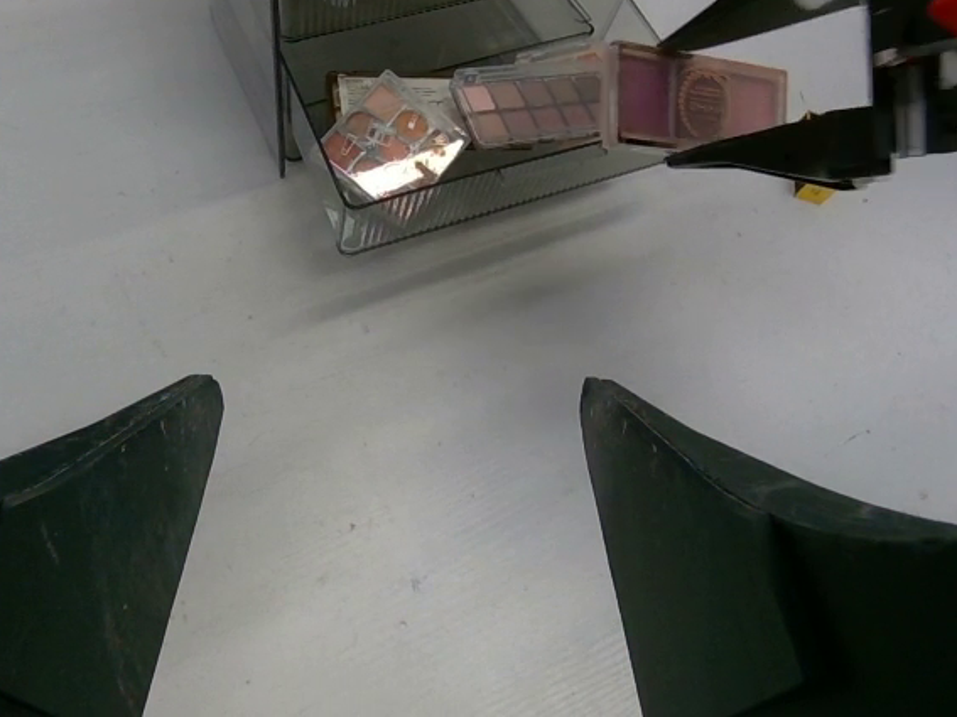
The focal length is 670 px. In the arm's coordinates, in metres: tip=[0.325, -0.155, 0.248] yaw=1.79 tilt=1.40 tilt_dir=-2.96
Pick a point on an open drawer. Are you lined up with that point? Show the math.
Open drawer: at (451, 198)
Spot straight below the gripper: (341, 562)
Offset right in the image ≈ 0.044 m
Offset up in the image ≈ 0.176 m
Image right, in the arm's axes = (cos(yaw), sin(yaw)) = (cos(1.79), sin(1.79)) = (-0.217, 0.976)
Image up, in the arm's axes = (-sin(yaw), cos(yaw)) = (-0.976, -0.217)
Move = offset right × image right + offset up × image up = 0.044 × (-0.217, 0.976) + 0.176 × (-0.976, -0.217) = (-0.181, 0.005) m
Goal = tip + move = (0.325, -0.155) + (-0.181, 0.005) = (0.144, -0.150) m
Distance to move = √((-0.181)² + 0.005²) = 0.181 m
Lined up (within 0.02 m)? 0.181 ≥ 0.02, so no
